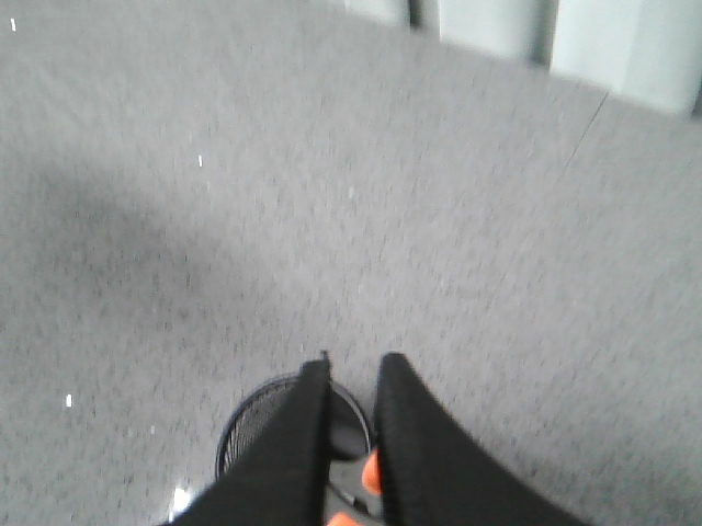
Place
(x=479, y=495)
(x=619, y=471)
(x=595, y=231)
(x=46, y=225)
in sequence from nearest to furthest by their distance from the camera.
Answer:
(x=479, y=495)
(x=619, y=471)
(x=595, y=231)
(x=46, y=225)

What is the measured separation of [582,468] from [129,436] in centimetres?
32.4

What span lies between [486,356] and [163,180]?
1.153ft

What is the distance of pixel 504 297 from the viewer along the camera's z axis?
0.417m

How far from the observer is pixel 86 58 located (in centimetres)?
65.1

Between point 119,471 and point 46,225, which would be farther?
point 46,225

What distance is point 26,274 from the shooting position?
505mm

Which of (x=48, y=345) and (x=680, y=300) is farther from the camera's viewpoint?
(x=48, y=345)

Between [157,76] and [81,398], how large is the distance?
0.364 metres

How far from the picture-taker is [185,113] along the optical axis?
578mm

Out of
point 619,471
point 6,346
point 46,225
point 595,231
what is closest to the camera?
point 619,471

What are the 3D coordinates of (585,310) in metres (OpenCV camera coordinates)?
(0.171, 0.044, 0.402)

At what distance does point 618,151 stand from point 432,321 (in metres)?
0.221

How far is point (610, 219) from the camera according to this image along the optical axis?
0.435 meters

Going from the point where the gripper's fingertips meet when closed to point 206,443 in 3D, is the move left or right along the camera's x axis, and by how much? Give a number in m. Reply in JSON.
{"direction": "left", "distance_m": 0.110}

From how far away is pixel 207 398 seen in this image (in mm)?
416

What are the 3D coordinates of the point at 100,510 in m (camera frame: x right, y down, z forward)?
(-0.183, 0.186, 0.389)

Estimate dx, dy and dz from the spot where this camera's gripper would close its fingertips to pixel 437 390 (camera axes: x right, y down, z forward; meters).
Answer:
(0.059, 0.069, 0.274)

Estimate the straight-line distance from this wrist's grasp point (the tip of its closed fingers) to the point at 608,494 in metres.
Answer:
0.301

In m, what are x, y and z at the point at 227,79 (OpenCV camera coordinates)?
(-0.140, -0.189, 0.592)

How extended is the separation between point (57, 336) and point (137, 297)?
0.074 meters

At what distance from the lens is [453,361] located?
15.73 inches

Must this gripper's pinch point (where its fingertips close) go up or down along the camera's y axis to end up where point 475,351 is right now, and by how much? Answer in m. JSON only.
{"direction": "down", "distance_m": 0.042}

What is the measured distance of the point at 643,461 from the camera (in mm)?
347

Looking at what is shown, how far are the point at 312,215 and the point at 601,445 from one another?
28.7cm

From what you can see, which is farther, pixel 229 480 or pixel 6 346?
pixel 6 346

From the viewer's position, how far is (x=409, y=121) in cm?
51.9
